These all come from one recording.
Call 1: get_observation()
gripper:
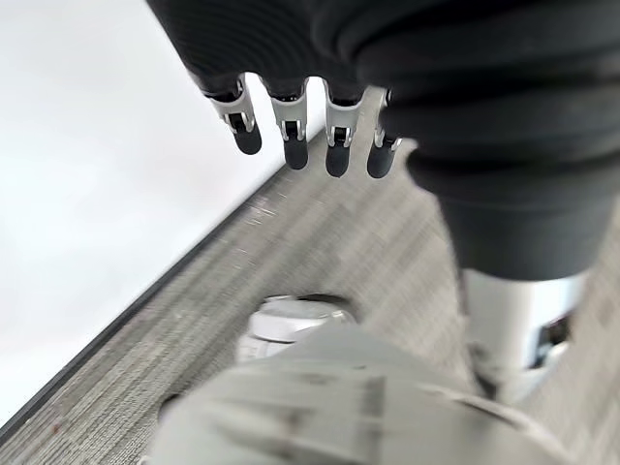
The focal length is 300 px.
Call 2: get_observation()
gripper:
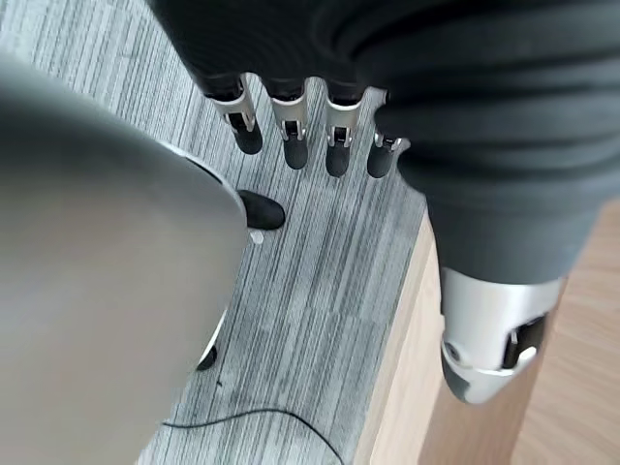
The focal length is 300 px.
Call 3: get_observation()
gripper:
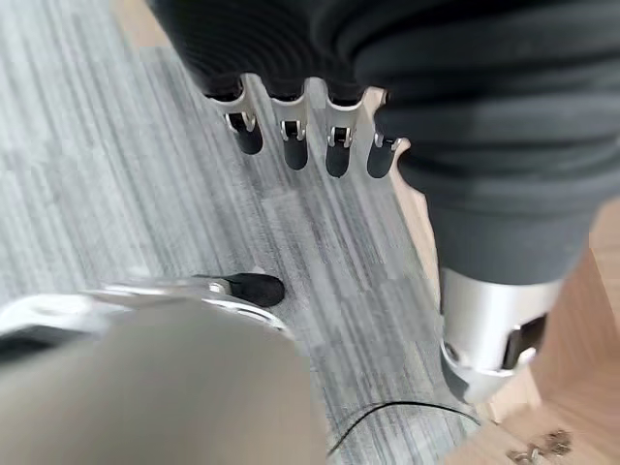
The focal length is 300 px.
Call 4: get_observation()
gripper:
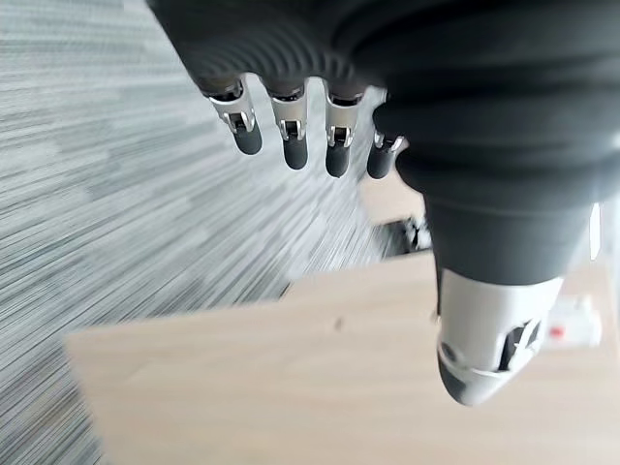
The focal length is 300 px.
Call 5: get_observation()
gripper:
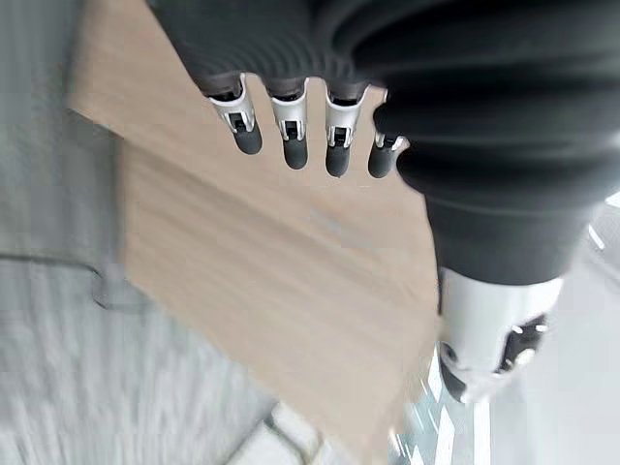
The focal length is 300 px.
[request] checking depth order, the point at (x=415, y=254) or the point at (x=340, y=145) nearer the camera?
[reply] point at (x=340, y=145)
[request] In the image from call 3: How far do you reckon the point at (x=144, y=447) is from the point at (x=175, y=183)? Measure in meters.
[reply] 0.545
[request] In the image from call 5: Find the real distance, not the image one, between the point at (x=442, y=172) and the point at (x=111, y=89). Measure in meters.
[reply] 0.782
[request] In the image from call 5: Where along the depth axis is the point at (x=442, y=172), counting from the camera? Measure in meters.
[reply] 0.060
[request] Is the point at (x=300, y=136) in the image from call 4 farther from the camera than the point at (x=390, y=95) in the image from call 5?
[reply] yes
